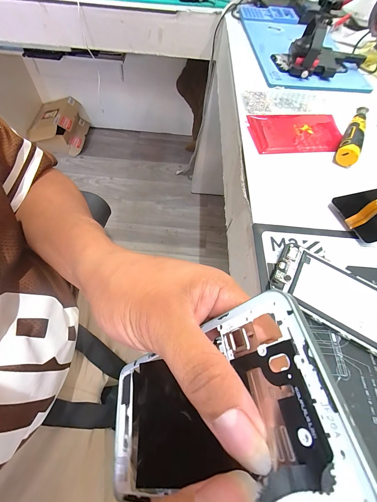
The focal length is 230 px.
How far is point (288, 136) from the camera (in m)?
0.383
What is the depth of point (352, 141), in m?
0.366
